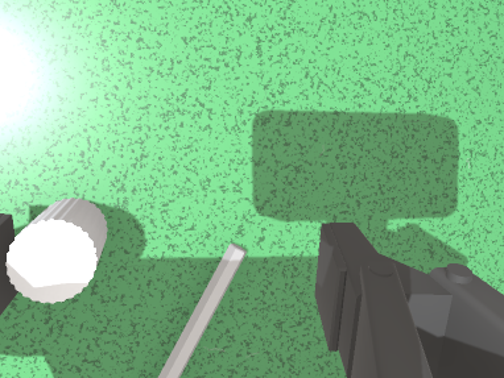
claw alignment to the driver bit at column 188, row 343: right: 2 millimeters / down: 38 millimeters
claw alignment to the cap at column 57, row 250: left: 25 millimeters / up: 5 millimeters
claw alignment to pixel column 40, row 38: left: 39 millimeters / up: 51 millimeters
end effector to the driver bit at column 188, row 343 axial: 11 millimeters
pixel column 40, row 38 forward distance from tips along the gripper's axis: 31 millimeters
